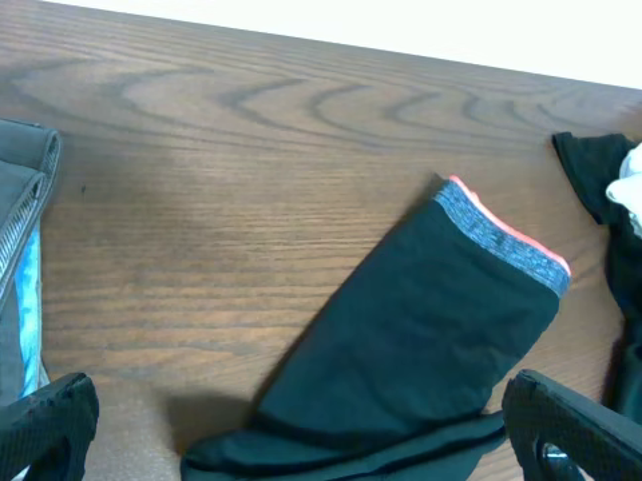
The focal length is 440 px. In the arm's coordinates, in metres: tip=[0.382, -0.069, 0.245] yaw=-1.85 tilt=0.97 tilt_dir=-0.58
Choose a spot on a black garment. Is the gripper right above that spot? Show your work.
Black garment: pixel (440, 311)
Where the gripper would land: (157, 430)
Error right in the picture ≈ 0.257 m
Error up in the picture ≈ 0.115 m
Picture right, in the arm's axes = (cos(yaw), sin(yaw)) = (cos(-1.85), sin(-1.85)) = (-0.276, -0.961)
Picture up, in the arm's axes = (-sin(yaw), cos(yaw)) = (0.961, -0.276)
Move = error right × picture right + error up × picture up = 0.257 × (-0.276, -0.961) + 0.115 × (0.961, -0.276) = (0.040, -0.279) m
New position = tip + move = (0.382, -0.069) + (0.040, -0.279) = (0.422, -0.348) m
Length of the move = √(0.040² + (-0.279)²) = 0.282 m
Lined up (within 0.02 m)? 0.282 ≥ 0.02, so no
